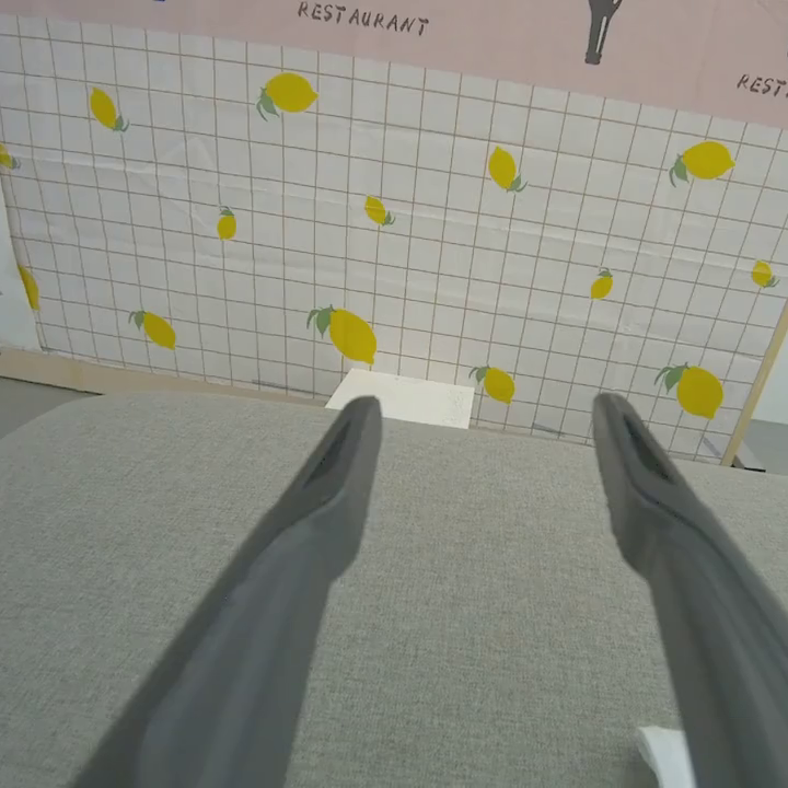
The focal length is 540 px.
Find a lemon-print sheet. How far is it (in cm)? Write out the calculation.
Position in the image: (337, 211)
Opposite edges: (4, 174), (785, 300)
Apparent size = √((785 - 4)² + (300 - 174)²) = 791 px
Real size ≈ 121.1 cm
Depth = focal length · real size / apparent size = 540 · 121.1 / 791 = 82.7 cm
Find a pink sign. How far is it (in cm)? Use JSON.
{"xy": [755, 61], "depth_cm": 67.7}
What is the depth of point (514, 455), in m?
0.37
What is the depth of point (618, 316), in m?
0.84
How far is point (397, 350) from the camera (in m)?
0.90
